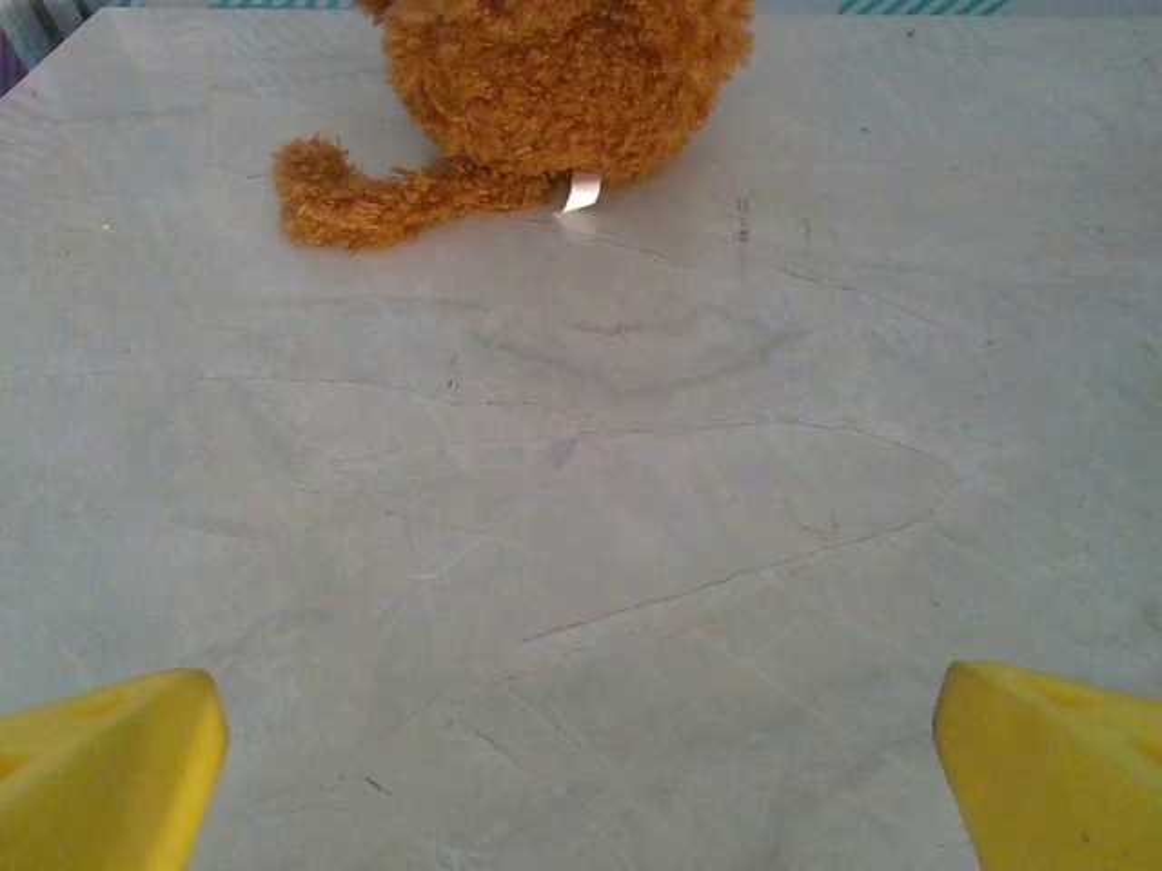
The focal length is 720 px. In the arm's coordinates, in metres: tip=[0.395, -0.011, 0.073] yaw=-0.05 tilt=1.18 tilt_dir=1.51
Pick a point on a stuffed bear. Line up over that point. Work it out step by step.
Stuffed bear: at (534, 91)
Going straight down, the gripper lands at: (570, 813)
Error right in the picture ≈ -0.010 m
Error up in the picture ≈ 0.177 m
Picture right, in the arm's axes = (cos(yaw), sin(yaw)) = (cos(-0.05), sin(-0.05)) = (0.999, -0.050)
Picture up, in the arm's axes = (-sin(yaw), cos(yaw)) = (0.050, 0.999)
Move = error right × picture right + error up × picture up = -0.010 × (0.999, -0.050) + 0.177 × (0.050, 0.999) = (-0.001, 0.177) m
Goal = tip + move = (0.395, -0.011) + (-0.001, 0.177) = (0.394, 0.166) m
Length of the move = √((-0.001)² + 0.177²) = 0.177 m
Lined up already (within 0.02 m)? 0.177 ≥ 0.02, so no
